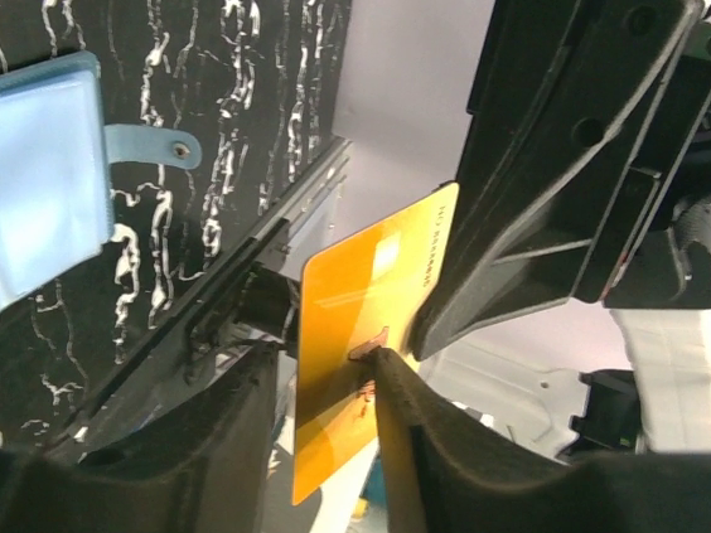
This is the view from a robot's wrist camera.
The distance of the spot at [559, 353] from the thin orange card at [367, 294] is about 72.6 centimeters.
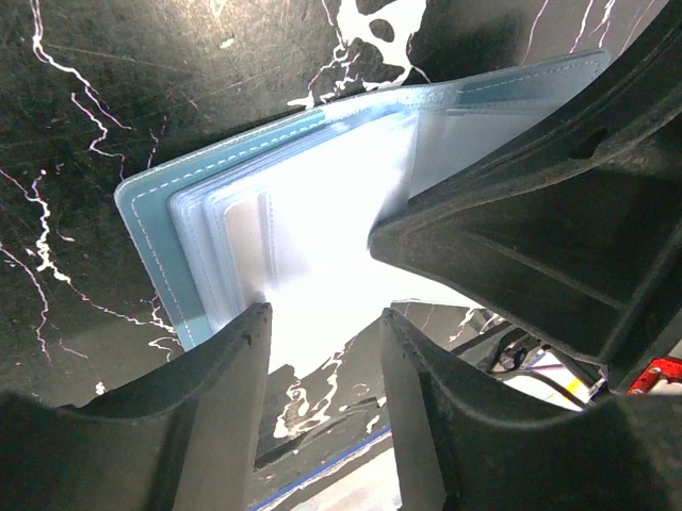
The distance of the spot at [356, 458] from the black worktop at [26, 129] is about 36.4 centimeters.
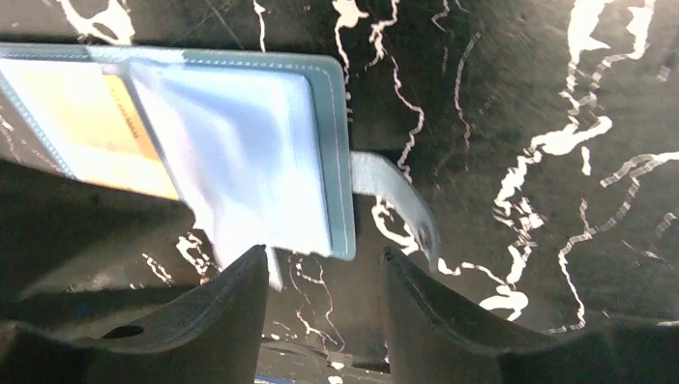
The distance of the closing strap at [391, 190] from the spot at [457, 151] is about 3.2 centimeters.
